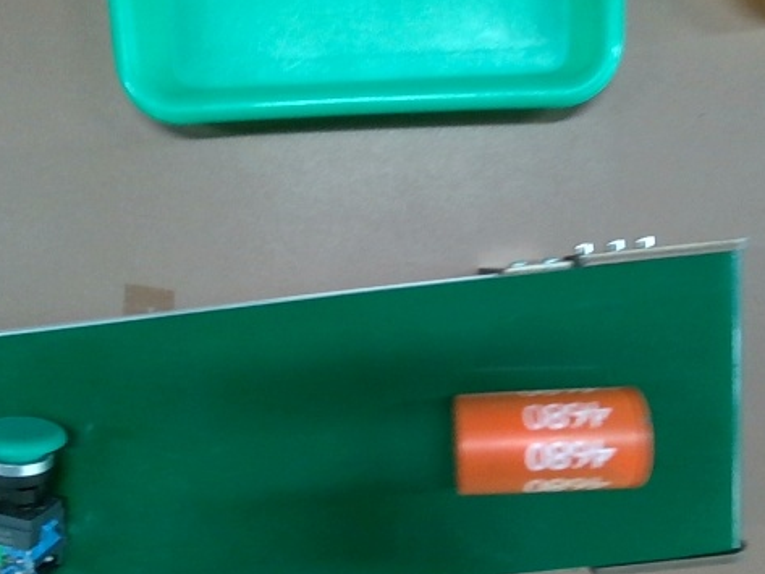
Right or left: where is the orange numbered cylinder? right
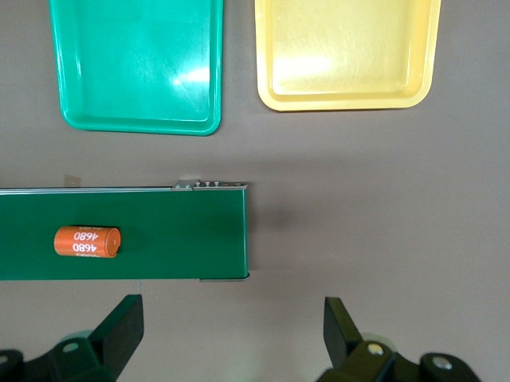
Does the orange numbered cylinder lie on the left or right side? left
